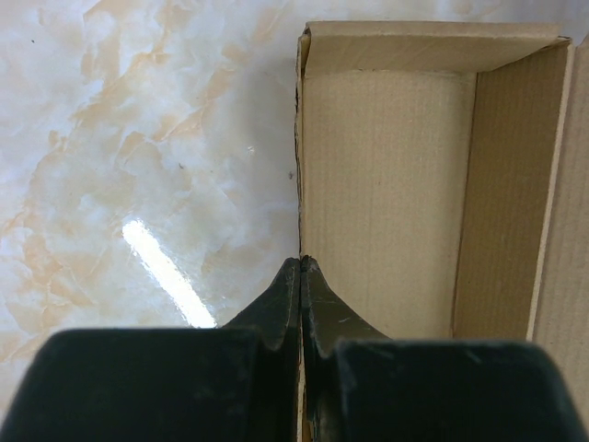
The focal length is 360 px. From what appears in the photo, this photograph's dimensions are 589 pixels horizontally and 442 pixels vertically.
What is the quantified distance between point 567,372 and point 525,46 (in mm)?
135

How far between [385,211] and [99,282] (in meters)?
0.153

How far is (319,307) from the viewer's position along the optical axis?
9.3 cm

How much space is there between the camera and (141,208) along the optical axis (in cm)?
18.0

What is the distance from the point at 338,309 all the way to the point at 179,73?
13.5 cm

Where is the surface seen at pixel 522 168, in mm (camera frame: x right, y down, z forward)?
(95, -23, 151)

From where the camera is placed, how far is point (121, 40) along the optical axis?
0.162m

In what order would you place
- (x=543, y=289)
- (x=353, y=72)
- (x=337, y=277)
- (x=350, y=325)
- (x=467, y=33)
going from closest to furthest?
(x=350, y=325) → (x=467, y=33) → (x=543, y=289) → (x=353, y=72) → (x=337, y=277)

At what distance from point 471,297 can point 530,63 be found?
0.112m

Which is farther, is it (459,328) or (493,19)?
(459,328)

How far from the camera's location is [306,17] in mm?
165

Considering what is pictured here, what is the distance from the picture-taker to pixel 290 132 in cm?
17.6

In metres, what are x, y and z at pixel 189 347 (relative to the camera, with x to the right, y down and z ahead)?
(-0.010, 0.012, 0.033)

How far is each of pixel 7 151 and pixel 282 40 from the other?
0.140 m

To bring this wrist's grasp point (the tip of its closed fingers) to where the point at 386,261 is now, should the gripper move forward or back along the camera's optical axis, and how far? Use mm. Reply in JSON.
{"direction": "forward", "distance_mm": 42}

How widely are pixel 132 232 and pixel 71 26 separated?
0.319ft

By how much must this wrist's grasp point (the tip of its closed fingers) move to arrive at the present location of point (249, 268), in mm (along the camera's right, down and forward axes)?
(-27, 6, 42)

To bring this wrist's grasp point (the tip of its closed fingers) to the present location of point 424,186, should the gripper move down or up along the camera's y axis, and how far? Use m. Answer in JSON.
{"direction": "up", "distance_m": 0.037}

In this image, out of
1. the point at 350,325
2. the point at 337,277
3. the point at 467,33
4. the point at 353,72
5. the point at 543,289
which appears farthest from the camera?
the point at 337,277

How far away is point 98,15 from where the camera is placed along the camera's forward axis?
159mm

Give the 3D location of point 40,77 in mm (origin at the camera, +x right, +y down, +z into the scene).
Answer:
(-118, -66, 163)

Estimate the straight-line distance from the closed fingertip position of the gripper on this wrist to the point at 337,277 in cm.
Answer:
4.8

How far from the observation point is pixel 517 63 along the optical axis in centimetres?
15.0

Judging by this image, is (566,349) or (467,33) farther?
(566,349)

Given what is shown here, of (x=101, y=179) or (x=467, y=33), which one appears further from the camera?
(x=101, y=179)

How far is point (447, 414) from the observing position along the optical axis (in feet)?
0.096

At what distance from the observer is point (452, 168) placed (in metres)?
0.184
